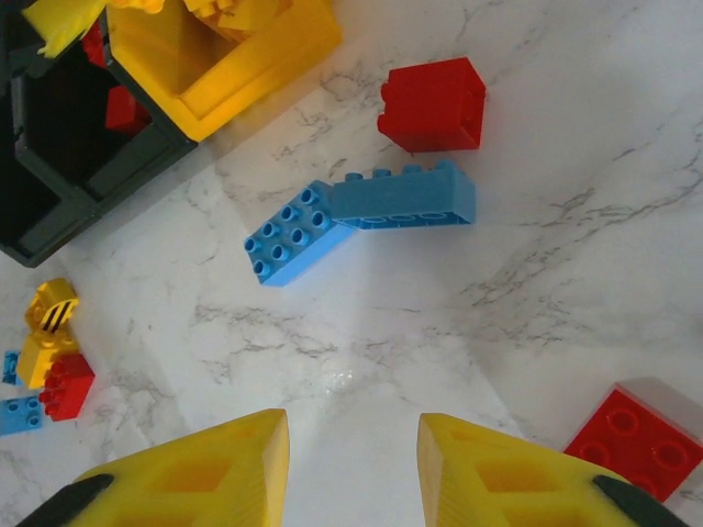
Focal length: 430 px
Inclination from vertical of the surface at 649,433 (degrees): 79
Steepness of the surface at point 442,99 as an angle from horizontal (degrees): 3
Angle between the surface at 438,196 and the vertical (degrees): 90
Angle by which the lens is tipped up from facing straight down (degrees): 33
